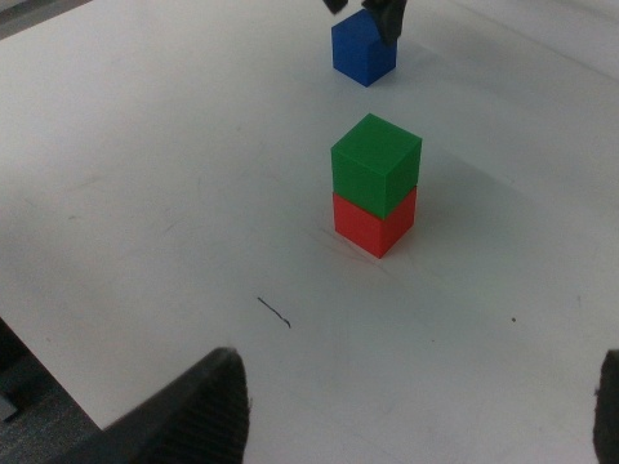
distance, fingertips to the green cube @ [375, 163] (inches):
12.3
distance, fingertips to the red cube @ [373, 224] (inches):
14.0
